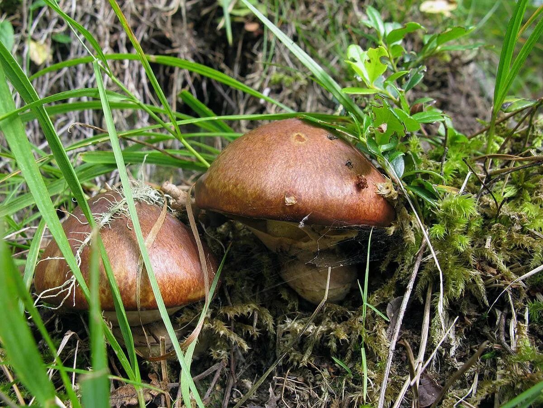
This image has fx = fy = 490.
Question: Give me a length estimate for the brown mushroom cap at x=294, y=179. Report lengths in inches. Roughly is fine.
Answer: 3 inches.

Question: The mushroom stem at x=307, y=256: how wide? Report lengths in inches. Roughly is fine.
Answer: 1 inch.

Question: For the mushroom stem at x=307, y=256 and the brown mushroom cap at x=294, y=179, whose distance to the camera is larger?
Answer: The mushroom stem.

